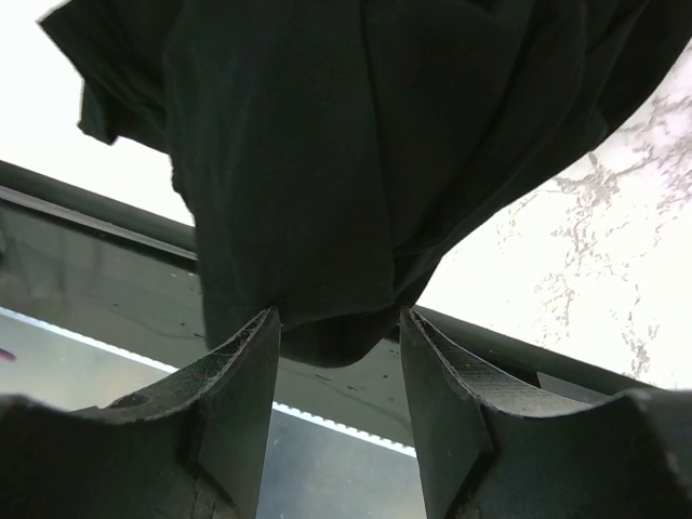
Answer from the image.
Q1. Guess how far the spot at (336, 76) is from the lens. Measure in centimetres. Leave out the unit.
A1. 13.4

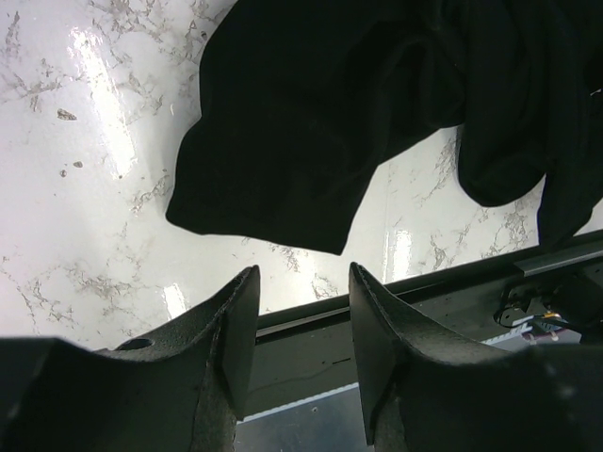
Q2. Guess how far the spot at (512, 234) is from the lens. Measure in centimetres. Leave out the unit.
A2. 43.1

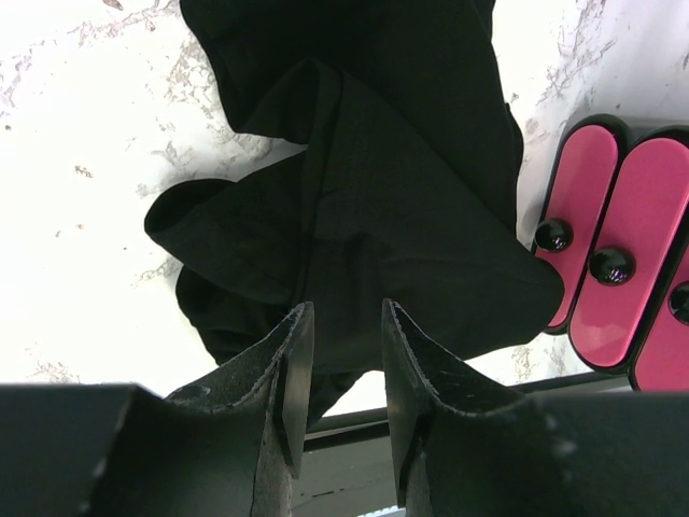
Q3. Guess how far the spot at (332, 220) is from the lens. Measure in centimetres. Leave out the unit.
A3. 25.2

